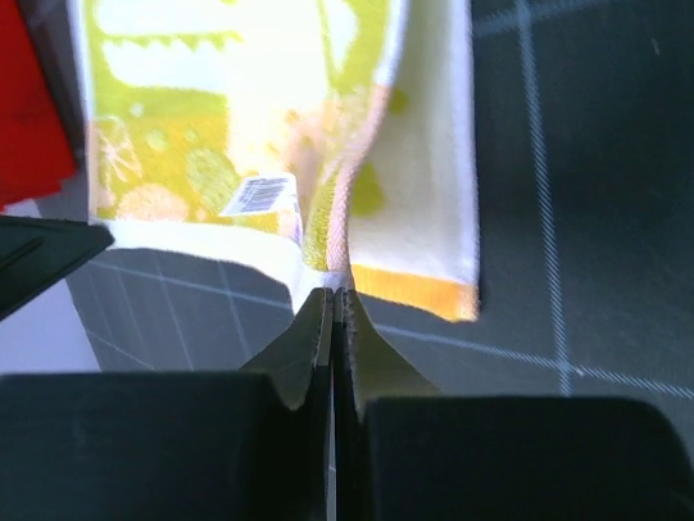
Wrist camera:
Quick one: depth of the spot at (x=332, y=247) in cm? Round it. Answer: about 15 cm
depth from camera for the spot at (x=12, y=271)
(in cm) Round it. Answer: about 27 cm
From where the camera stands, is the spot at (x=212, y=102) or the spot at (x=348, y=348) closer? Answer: the spot at (x=348, y=348)
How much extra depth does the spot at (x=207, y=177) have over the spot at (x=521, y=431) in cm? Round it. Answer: about 21 cm
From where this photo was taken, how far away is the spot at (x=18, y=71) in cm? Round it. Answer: about 40 cm
